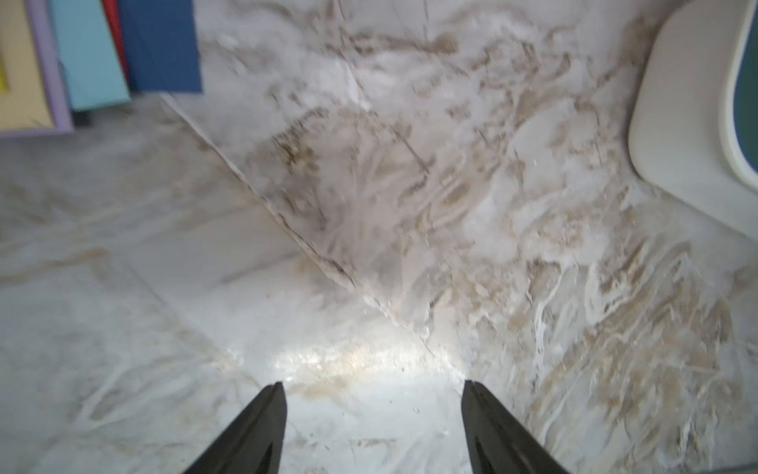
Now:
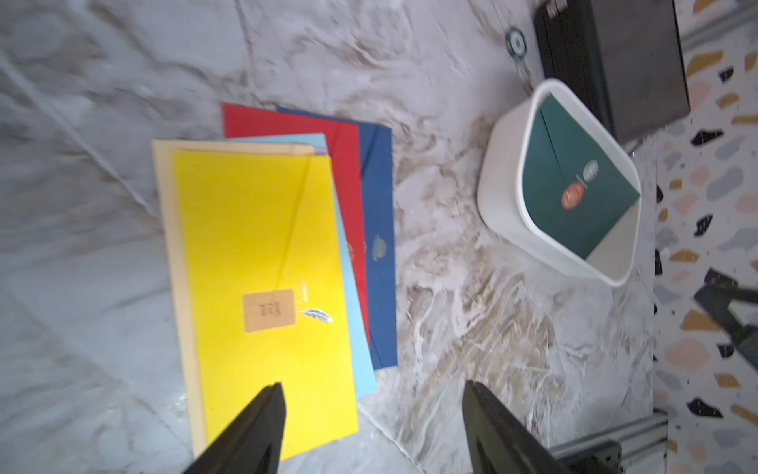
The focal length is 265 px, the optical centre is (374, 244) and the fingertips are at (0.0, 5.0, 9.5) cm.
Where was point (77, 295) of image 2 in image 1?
[189, 270]
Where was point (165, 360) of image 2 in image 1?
[267, 336]
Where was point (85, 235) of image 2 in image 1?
[189, 209]
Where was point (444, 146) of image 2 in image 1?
[582, 68]
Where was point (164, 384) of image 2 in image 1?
[269, 361]
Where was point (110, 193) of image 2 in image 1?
[207, 162]
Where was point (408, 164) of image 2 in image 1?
[531, 99]
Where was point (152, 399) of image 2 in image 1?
[258, 376]
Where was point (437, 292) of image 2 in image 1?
[566, 268]
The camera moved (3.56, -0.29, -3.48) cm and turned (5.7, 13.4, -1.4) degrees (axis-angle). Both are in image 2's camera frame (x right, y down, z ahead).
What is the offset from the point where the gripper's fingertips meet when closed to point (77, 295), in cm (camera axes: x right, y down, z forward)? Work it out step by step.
Same point in image 1: (189, 270)
Lens distortion: small
Corrected for the turn = (189, 270) rotated by (-5.7, -13.4, 1.4) degrees = (71, 300)
Shift in x = 71 - 77 = -6 px, too small to triangulate
Depth by eye: about 16.1 cm
Right of the camera: about -18.1 cm
Down from the camera: about 2.8 cm
Offset = (right, down, depth) - fingertips = (-18.1, 2.8, 16.1) - (0.0, 5.0, 9.5) = (-18.1, -2.2, 6.6) cm
Between the fingers? no
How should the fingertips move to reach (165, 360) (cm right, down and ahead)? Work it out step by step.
Same point in image 1: (267, 336)
Lens distortion: small, but non-square pixels can throw off triangulation
Depth by eye: about 17.9 cm
Right of the camera: about -14.1 cm
Down from the camera: about 7.3 cm
Offset = (right, down, depth) - fingertips = (-14.1, 7.3, 17.9) - (0.0, 5.0, 9.5) = (-14.1, 2.3, 8.4) cm
Between the fingers? no
